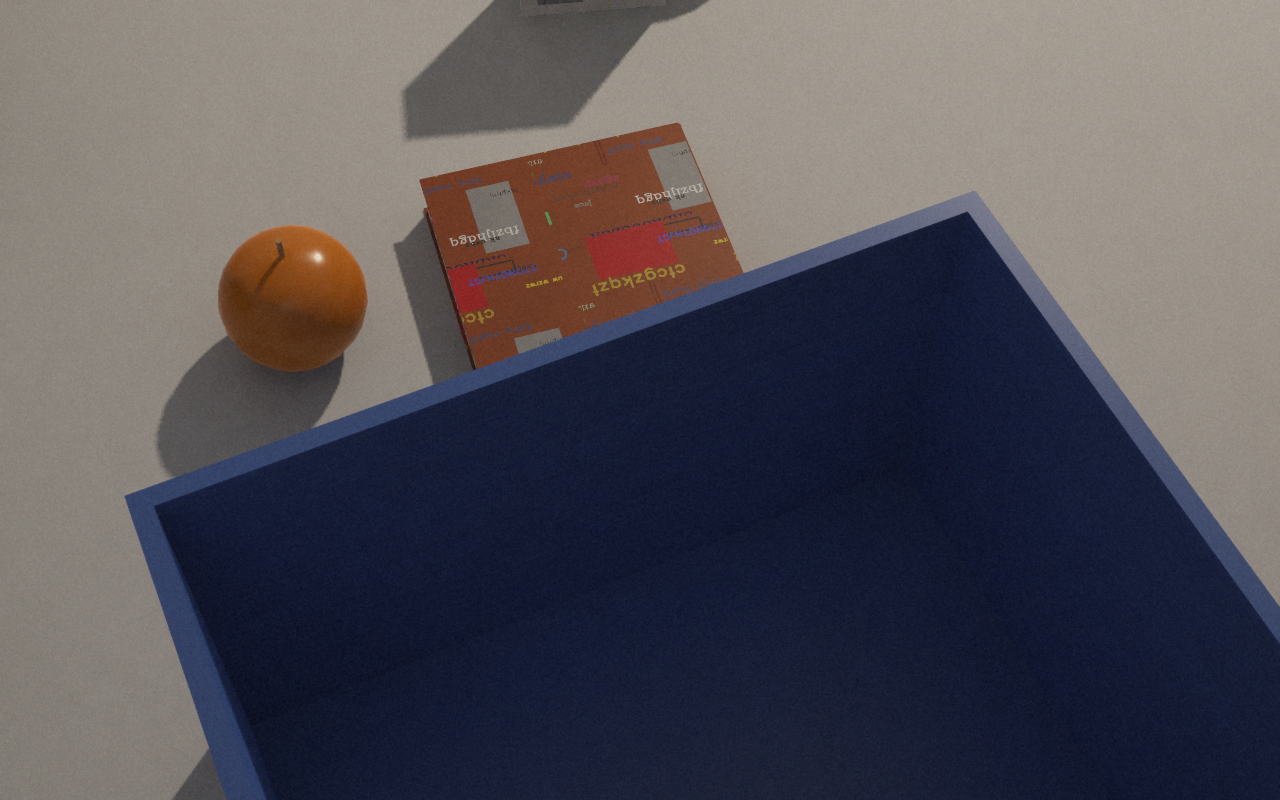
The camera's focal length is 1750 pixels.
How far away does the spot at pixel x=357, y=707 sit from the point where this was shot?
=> Roughly 67.4 centimeters.
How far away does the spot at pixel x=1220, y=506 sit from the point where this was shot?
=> Roughly 73.1 centimeters.
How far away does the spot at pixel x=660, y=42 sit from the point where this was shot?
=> Roughly 87.9 centimeters.
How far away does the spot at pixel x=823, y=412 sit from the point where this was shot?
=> Roughly 66.8 centimeters.
